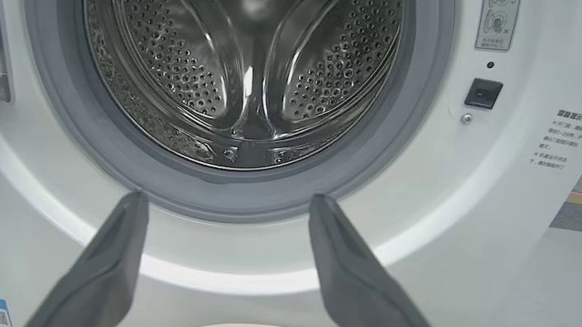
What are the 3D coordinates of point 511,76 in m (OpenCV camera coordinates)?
(0.176, -0.069, 0.348)

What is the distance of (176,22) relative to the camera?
73.2 centimetres

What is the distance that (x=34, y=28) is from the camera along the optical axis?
330 mm

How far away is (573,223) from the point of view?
4.200 ft

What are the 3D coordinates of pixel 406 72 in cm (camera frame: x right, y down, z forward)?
(9.4, -7.4, 34.7)

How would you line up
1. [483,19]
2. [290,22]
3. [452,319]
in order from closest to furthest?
[483,19]
[452,319]
[290,22]

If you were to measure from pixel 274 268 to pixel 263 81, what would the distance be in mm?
397

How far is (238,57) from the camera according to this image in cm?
74.7

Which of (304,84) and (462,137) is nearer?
(462,137)

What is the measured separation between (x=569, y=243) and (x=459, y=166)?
1083 mm

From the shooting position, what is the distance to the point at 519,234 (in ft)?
1.300

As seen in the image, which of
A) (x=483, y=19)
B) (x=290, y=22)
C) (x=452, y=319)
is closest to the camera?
(x=483, y=19)

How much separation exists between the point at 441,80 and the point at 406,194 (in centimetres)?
11.1

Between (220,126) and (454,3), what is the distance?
0.550m

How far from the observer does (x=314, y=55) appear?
69.7 cm

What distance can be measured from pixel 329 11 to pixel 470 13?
37.3 centimetres

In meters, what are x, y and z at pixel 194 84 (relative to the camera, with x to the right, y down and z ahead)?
(-0.188, -0.152, 0.777)

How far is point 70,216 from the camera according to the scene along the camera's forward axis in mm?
418

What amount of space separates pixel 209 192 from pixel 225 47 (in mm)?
403

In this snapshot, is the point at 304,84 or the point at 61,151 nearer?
the point at 61,151

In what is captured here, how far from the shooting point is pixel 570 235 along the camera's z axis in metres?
1.268

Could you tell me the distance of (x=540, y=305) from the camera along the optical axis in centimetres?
94.8

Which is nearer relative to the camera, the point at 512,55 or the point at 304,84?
the point at 512,55
